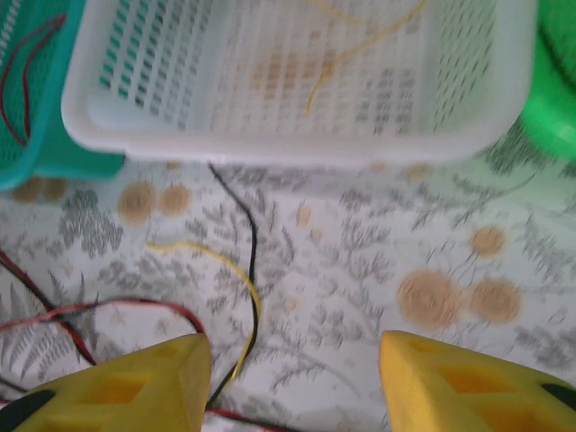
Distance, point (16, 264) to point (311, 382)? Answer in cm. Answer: around 31.8 cm
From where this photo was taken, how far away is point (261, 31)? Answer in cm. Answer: around 31.6 cm
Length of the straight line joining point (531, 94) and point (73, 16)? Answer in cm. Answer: around 28.3 cm
